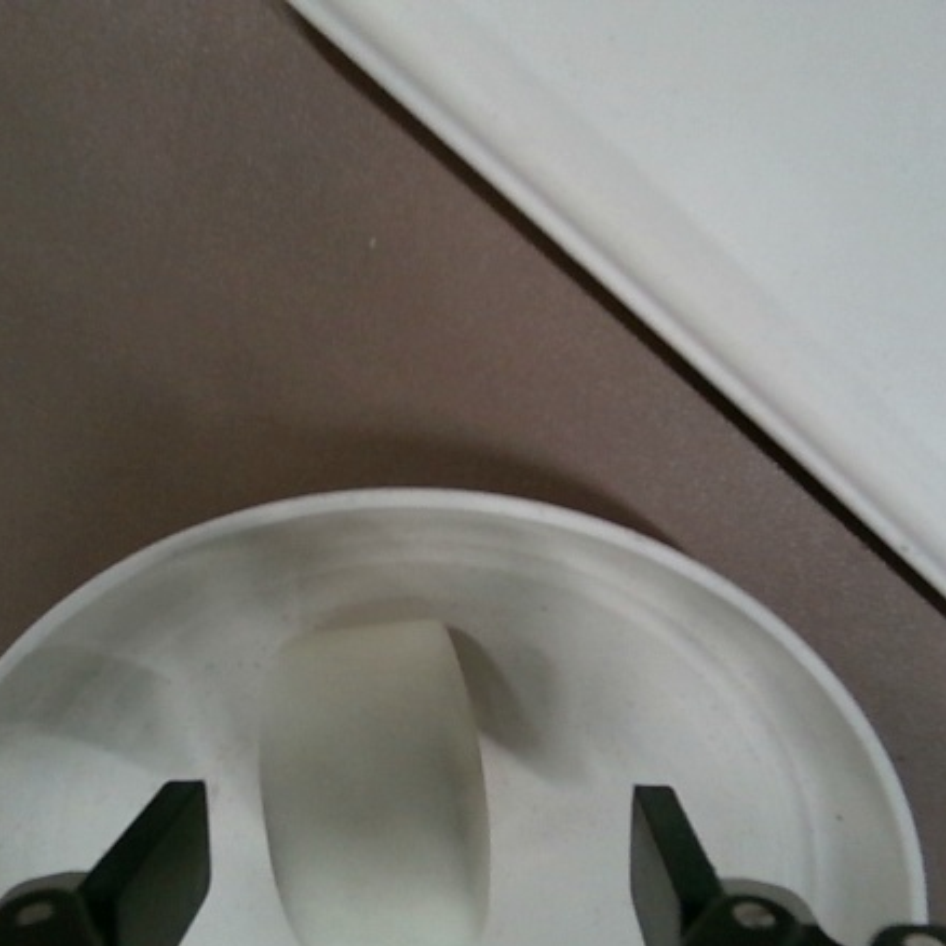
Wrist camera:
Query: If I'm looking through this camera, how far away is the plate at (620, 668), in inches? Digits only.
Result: 6.6
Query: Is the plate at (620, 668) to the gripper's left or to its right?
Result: right
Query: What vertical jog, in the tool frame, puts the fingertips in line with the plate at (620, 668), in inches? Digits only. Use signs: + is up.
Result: 1.3
